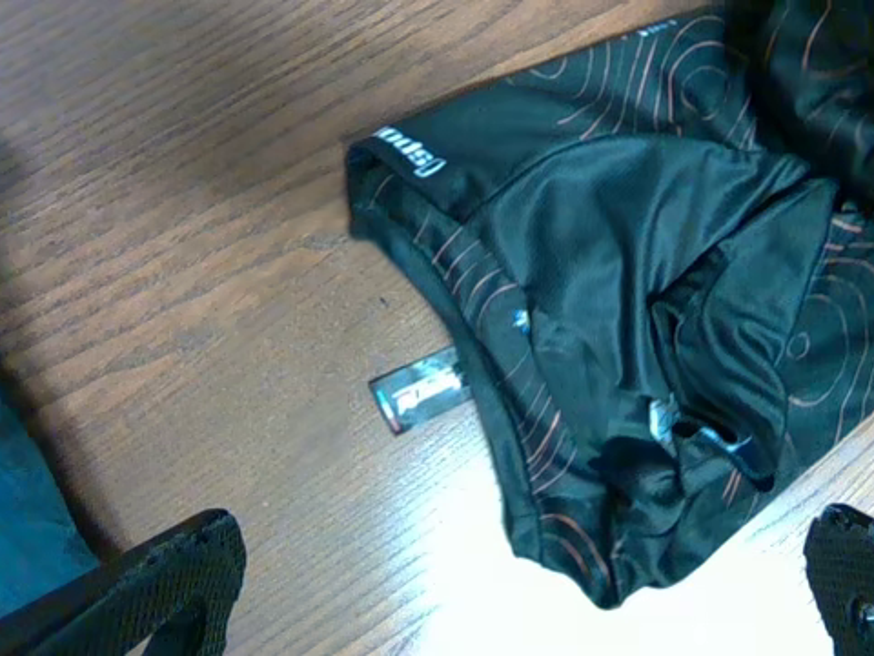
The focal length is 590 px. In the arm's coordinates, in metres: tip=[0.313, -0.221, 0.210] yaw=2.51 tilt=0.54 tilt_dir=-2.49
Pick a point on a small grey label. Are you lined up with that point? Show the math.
Small grey label: at (417, 394)
Spot straight below the gripper: (453, 417)
Error right in the image: about -0.019 m
Error up in the image: about 0.012 m
Image right, in the arm's axes = (cos(yaw), sin(yaw)) = (cos(2.51), sin(2.51)) = (-0.807, 0.590)
Image up, in the arm's axes = (-sin(yaw), cos(yaw)) = (-0.590, -0.807)
Move = error right * image right + error up * image up = -0.019 * (-0.807, 0.590) + 0.012 * (-0.590, -0.807) = (0.008, -0.021) m
Target = tip + move = (0.313, -0.221) + (0.008, -0.021) = (0.321, -0.242) m
Length of the move = sqrt(0.008^2 + (-0.021)^2) = 0.022 m
Lined up (within 0.02 m)? 0.022 >= 0.02, so no
